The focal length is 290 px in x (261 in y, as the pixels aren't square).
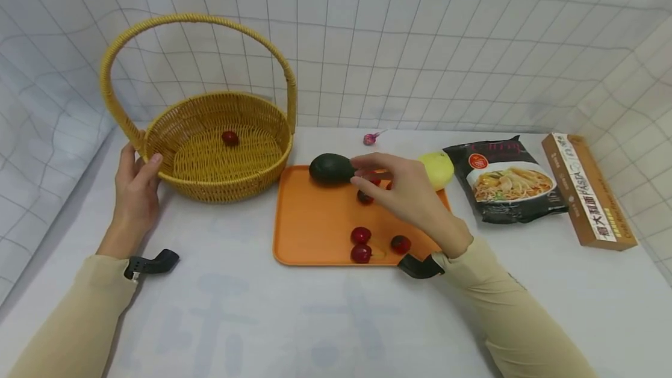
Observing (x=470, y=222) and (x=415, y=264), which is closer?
(x=415, y=264)

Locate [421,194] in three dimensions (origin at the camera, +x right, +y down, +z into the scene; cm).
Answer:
(10.8, 0.8, 36.8)

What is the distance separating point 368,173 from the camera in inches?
18.34

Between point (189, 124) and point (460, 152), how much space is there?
53.8 cm

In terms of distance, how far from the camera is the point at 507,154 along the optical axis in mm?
546

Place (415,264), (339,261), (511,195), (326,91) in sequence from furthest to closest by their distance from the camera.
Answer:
(326,91) → (511,195) → (339,261) → (415,264)

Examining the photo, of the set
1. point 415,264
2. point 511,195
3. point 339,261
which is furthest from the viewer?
point 511,195

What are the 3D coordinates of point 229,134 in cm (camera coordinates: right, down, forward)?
(-20.5, -11.6, 55.6)

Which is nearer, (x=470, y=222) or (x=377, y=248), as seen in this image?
(x=377, y=248)

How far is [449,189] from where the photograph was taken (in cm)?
54.6

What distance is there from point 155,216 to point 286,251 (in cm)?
22.6

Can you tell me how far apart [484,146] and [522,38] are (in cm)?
19.9

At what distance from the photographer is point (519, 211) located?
0.506m

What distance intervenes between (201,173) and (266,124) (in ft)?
0.573

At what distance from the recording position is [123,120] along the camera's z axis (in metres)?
0.406

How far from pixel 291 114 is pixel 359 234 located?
0.810ft

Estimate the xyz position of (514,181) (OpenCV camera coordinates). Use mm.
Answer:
(315, -14, 518)

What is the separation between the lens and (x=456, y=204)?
0.528m

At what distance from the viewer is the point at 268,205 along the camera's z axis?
0.504 meters

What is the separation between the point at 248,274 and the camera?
16.90 inches

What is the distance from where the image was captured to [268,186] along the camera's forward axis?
1.701 ft

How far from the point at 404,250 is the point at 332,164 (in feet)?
0.660

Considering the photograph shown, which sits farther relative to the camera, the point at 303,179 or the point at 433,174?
the point at 303,179
